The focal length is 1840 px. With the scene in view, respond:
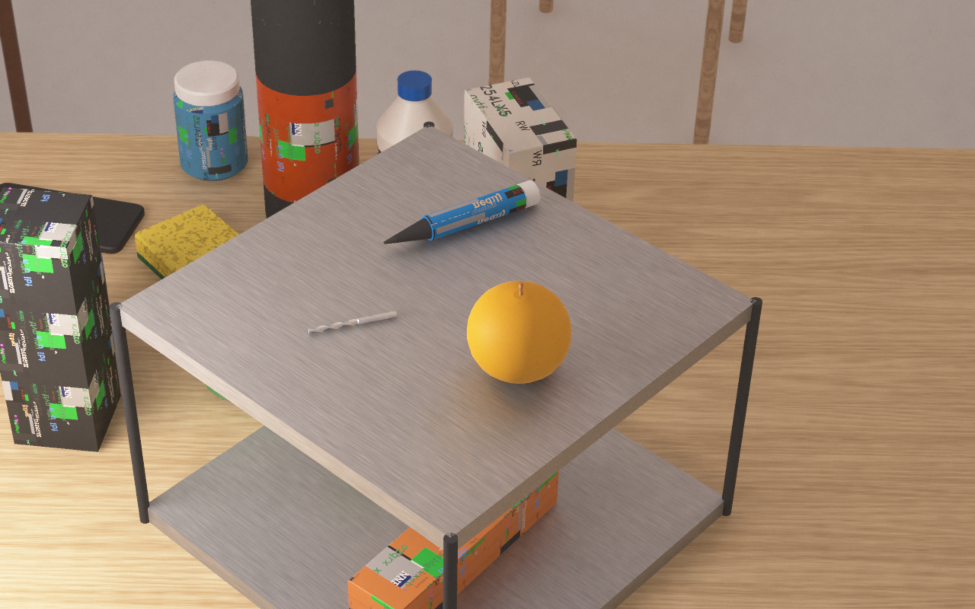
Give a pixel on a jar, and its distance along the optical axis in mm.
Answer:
[210,120], 1693 mm

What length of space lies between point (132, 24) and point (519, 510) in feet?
7.990

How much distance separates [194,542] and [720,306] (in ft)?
1.397

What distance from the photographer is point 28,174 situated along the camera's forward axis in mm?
1746

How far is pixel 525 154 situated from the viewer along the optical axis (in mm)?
1509

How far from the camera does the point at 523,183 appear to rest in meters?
1.358

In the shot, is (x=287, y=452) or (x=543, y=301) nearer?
(x=543, y=301)

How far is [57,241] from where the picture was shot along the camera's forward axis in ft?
4.372

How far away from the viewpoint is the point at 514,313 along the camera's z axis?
1176 millimetres

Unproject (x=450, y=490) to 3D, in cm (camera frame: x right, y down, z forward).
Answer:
(-2.3, 11.5, 113.7)

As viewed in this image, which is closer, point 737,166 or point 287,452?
point 287,452

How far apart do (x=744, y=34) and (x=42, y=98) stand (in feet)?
4.411

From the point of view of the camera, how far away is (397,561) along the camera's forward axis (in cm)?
130.3

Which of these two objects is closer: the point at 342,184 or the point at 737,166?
the point at 342,184

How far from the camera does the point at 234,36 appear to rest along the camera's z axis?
139.79 inches

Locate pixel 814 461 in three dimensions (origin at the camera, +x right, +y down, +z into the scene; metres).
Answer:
(0.261, 0.125, 1.465)

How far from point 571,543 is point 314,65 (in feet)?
1.555

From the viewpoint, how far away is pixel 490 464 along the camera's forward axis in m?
1.155
